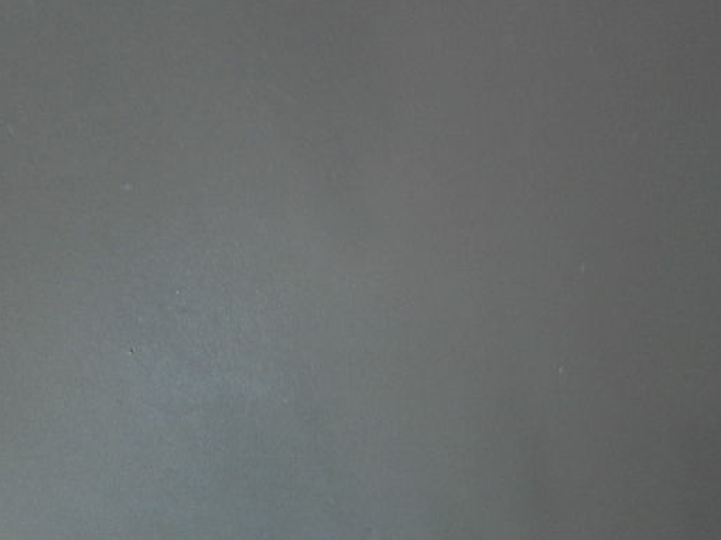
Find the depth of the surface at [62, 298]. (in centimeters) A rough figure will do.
28
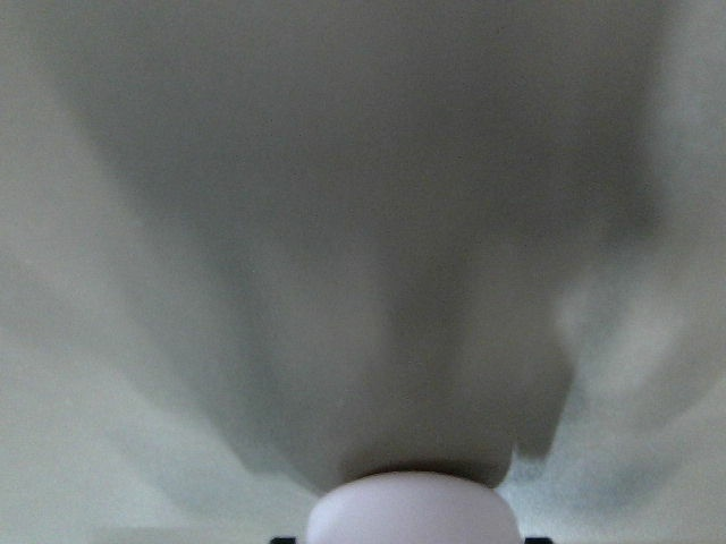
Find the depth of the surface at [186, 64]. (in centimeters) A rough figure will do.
9
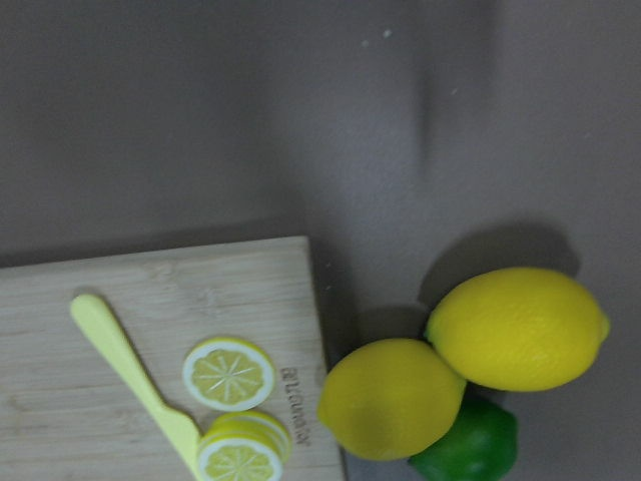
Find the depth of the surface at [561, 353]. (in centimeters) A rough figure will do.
22
